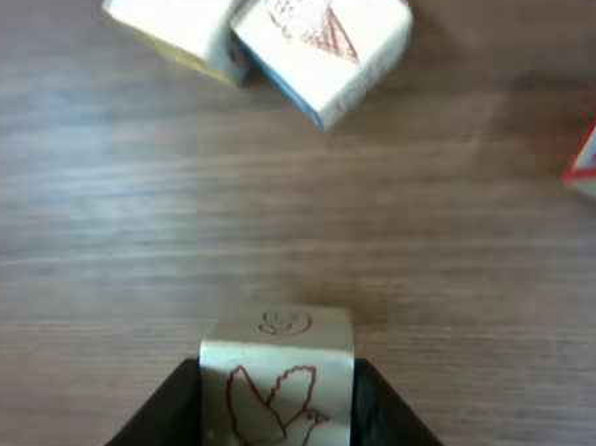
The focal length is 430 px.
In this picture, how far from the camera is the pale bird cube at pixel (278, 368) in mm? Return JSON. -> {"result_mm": 83}
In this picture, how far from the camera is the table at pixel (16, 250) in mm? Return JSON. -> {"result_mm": 141}
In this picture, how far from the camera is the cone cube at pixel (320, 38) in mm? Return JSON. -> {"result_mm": 94}
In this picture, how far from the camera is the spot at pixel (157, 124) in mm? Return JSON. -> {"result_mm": 132}
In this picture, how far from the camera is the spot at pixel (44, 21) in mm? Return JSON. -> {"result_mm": 134}
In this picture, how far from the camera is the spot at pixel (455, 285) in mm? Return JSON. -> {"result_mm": 124}
